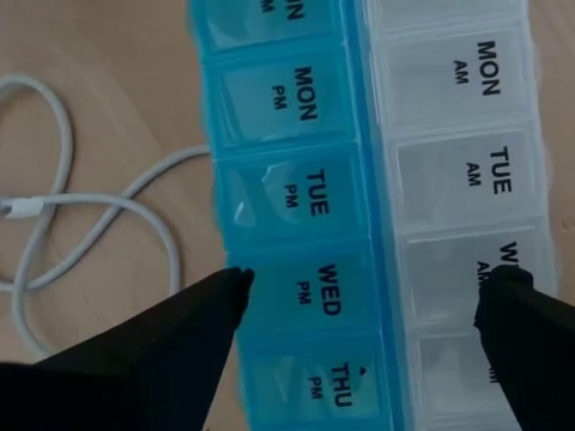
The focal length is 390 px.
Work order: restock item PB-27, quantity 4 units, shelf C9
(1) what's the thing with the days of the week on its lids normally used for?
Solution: It's used to sort medication by day and time so doses are taken on schedule.
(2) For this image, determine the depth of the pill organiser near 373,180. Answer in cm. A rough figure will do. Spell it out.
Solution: ten centimetres
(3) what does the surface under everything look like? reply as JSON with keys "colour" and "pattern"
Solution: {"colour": "tan", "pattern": "mostly plain"}
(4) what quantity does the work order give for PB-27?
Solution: 4 units
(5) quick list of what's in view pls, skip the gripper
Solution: pill organiser, white cable
